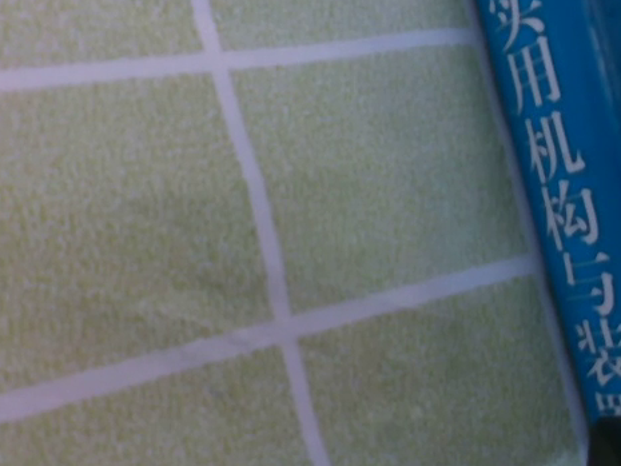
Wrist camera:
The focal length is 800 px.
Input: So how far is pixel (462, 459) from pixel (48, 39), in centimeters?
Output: The distance separating pixel (462, 459) and pixel (48, 39) is roughly 9.1 cm.
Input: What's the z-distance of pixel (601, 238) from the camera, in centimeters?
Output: Pixel (601, 238) is at a depth of 13.3 cm.
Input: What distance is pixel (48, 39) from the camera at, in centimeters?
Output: The camera is separated from pixel (48, 39) by 11.8 cm.
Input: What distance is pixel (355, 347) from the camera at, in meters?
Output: The camera sees pixel (355, 347) at a depth of 0.127 m.
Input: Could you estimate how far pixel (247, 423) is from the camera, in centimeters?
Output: Pixel (247, 423) has a depth from the camera of 11.7 cm.
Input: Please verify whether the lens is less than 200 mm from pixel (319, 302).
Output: Yes.
